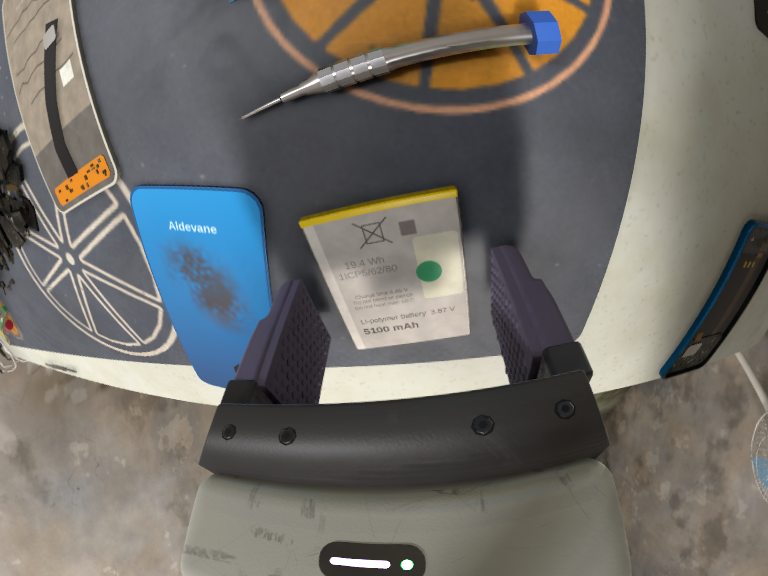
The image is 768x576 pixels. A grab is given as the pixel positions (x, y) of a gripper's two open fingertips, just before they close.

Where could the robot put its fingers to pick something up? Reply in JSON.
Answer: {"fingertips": [[378, 14], [404, 105]]}

